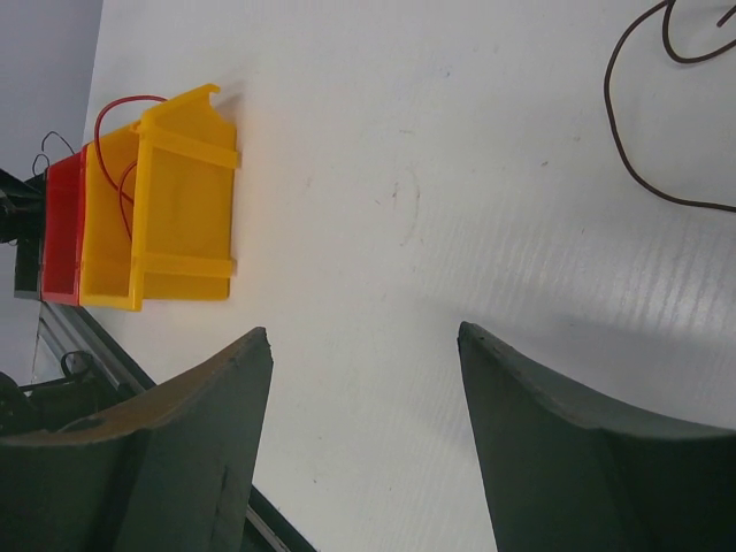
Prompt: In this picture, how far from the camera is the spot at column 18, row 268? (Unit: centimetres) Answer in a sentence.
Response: In camera coordinates, the spot at column 18, row 268 has a depth of 50.9 centimetres.

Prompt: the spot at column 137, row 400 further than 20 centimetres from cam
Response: no

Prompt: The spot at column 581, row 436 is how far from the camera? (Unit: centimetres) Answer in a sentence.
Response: The spot at column 581, row 436 sits 6.5 centimetres from the camera.

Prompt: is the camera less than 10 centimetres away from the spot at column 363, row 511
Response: no

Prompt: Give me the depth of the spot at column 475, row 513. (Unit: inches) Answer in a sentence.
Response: Looking through the camera, the spot at column 475, row 513 is about 8.5 inches away.

